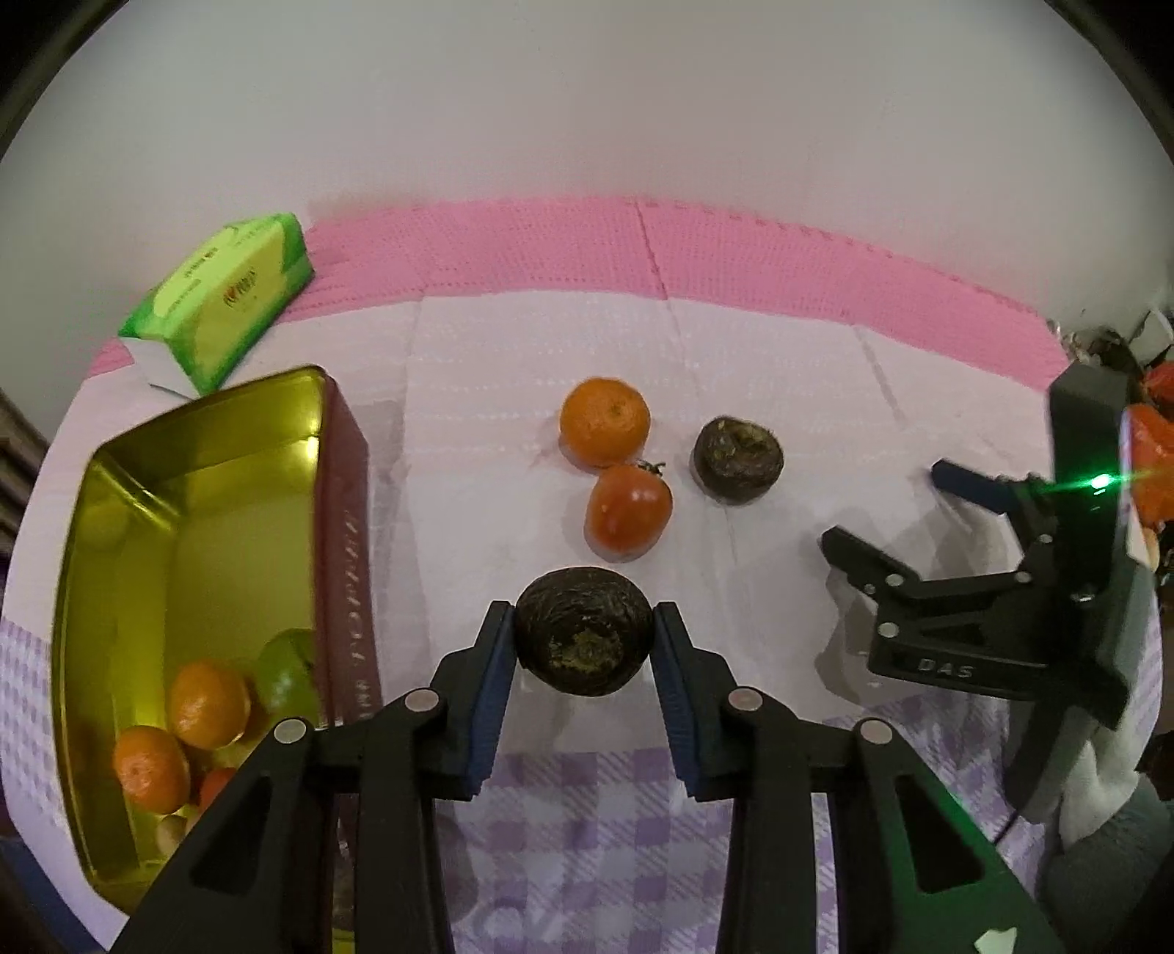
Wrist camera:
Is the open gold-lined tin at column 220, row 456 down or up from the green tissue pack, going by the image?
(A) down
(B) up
A
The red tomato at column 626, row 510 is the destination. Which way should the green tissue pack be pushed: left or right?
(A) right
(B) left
A
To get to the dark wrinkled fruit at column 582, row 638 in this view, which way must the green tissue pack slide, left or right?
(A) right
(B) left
A
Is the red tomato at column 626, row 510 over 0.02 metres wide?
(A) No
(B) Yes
B
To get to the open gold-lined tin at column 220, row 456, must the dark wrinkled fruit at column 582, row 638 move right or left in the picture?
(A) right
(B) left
B
